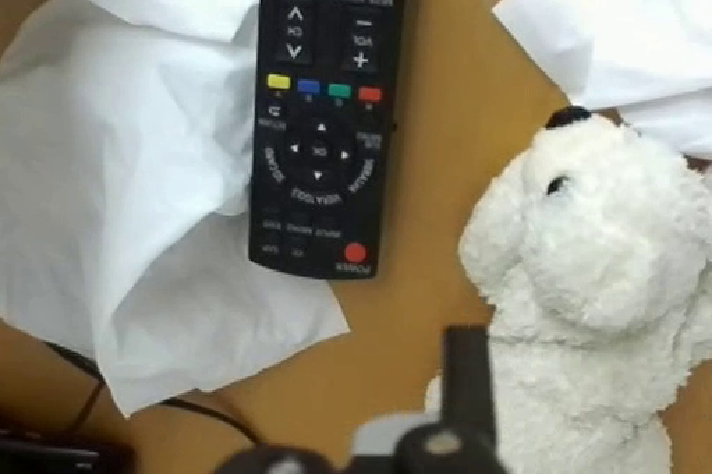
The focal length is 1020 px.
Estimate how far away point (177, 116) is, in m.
0.368
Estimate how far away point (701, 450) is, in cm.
44.3
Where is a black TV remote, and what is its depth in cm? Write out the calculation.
Pixel: (328, 27)
Edges: (258, 22), (404, 28)
Apparent size = sqrt((404 - 258)^2 + (28 - 22)^2) = 146 px
Actual size: about 5.0 cm
Distance = focal length * actual size / apparent size = 1020 * 5.0 / 146 = 34.9 cm
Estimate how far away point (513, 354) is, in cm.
37.1
